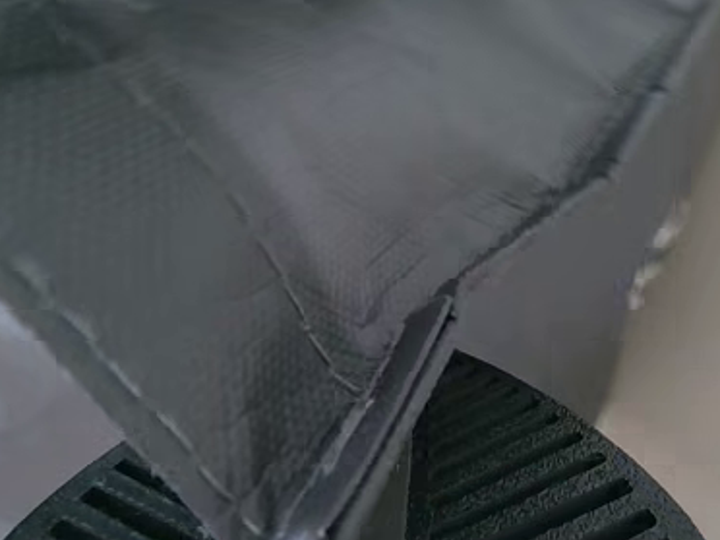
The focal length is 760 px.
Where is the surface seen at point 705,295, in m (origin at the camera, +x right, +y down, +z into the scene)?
(0.149, 0.011, 0.315)

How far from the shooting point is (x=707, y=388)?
289 mm

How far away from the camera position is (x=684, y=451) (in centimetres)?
28.2

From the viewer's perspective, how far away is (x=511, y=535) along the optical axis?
0.255 feet

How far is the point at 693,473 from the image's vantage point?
0.274 m

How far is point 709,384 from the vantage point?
0.289 meters

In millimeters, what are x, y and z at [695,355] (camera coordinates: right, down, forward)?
(139, 35, 302)

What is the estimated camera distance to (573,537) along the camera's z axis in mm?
77

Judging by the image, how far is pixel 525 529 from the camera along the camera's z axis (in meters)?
0.079

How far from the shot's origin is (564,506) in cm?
8.1

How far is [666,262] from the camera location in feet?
1.123
